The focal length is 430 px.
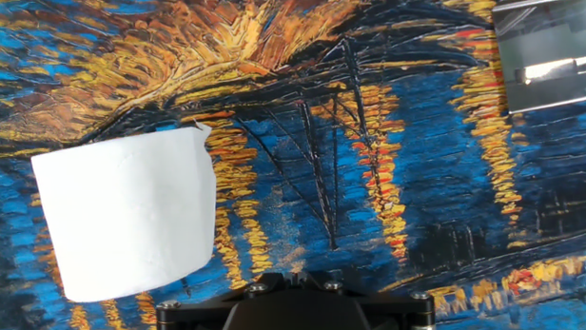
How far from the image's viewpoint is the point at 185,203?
0.322m

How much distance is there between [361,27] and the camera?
387 millimetres

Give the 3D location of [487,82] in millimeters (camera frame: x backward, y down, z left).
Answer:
(-391, -75, -177)

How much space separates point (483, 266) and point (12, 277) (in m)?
0.448

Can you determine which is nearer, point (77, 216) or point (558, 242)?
point (77, 216)

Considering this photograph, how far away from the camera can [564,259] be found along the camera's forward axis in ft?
1.357

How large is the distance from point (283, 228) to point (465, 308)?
19.4 cm

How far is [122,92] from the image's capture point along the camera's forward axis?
389 mm

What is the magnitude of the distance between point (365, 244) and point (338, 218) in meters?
0.036

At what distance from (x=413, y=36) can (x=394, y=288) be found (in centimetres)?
23.7

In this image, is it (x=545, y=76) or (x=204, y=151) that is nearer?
(x=204, y=151)

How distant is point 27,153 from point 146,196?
169 millimetres

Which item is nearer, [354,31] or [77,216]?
[77,216]

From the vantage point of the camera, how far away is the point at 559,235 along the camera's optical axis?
1.347ft

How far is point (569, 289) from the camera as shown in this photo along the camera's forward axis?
417mm

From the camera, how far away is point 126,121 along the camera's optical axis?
15.48 inches

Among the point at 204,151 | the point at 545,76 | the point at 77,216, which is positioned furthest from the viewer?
the point at 545,76

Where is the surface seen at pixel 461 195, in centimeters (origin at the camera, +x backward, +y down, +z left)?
(-40.4, 2.9, -15.9)

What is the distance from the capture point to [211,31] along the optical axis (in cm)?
38.1

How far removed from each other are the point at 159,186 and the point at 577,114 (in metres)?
0.376

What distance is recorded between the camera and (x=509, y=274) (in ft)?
1.358

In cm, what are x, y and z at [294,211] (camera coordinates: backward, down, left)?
(-40.3, 4.4, -0.1)

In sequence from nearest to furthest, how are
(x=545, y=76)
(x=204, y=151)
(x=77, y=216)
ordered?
1. (x=77, y=216)
2. (x=204, y=151)
3. (x=545, y=76)
